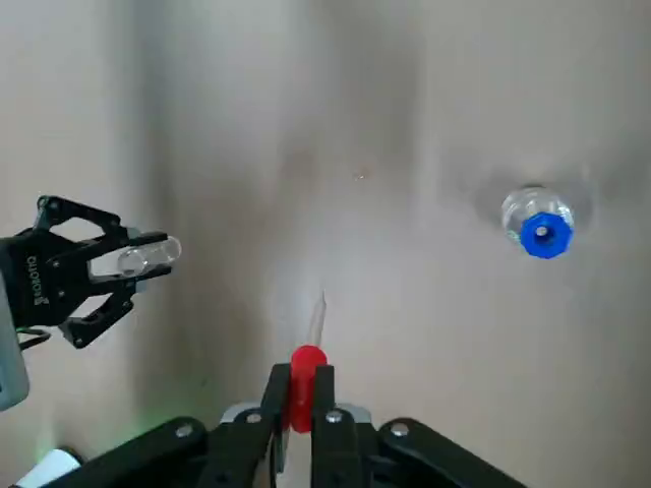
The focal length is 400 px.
In camera coordinates, the vial at (142, 254) has a depth of 37.4 cm.
The distance between the lens and the spot at (63, 439) is 83.5 cm.
The camera's distance to the spot at (132, 189) comes out to 58.7 cm.
The depth of the spot at (200, 320) exceeds that of the spot at (262, 145) by 10.9 cm.
